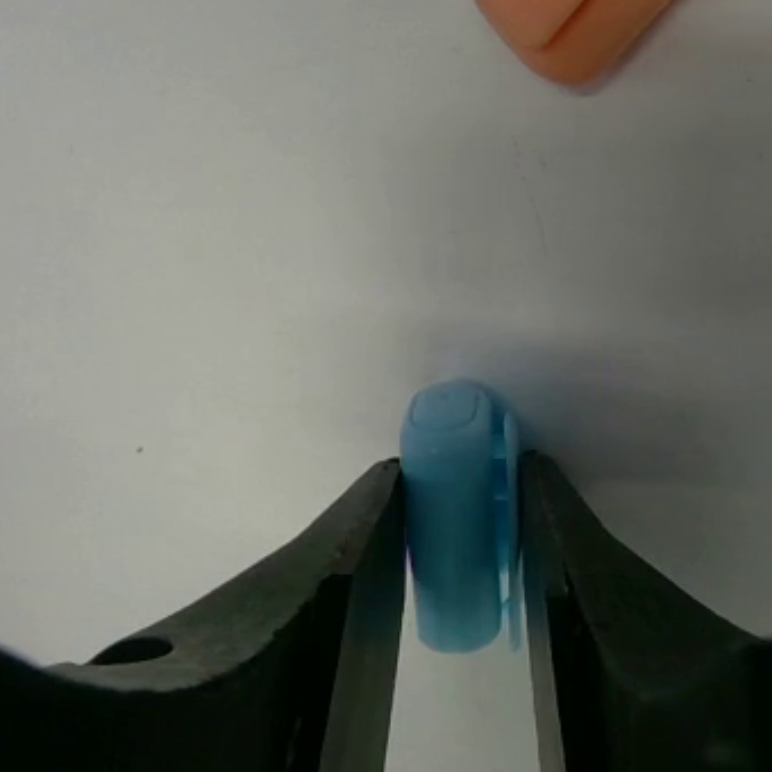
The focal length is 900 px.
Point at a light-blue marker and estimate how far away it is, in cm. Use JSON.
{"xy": [459, 432], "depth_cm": 13.5}
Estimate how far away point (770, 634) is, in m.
0.136
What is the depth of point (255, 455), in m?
0.184
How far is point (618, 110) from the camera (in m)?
0.121
